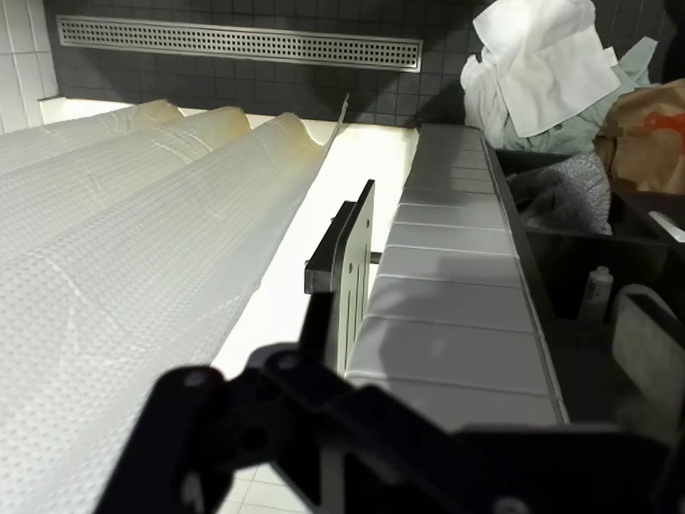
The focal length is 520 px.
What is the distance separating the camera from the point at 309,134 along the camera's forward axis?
1.340 meters

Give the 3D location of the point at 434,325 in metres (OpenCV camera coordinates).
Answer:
(0.072, 0.053, 0.403)

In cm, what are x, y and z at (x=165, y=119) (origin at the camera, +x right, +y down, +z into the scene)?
(-41.2, -32.3, 126.9)

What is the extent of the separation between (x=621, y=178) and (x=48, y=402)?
3.239 ft

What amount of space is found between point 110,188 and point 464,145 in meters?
0.638

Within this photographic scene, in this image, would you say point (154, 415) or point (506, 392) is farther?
point (506, 392)

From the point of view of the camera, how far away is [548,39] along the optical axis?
1.126m

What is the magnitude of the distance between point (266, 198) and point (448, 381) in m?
0.636

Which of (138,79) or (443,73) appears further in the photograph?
(138,79)

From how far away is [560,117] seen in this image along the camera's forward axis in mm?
1096

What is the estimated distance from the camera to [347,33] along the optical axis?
1244 mm

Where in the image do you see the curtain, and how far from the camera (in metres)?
(103, 264), 0.536 metres

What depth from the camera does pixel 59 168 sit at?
2.474 ft

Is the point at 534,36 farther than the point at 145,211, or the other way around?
the point at 534,36

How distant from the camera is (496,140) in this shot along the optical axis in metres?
1.181

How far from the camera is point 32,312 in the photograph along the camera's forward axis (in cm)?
44.8

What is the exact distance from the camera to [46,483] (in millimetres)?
358

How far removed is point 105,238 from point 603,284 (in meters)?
0.615
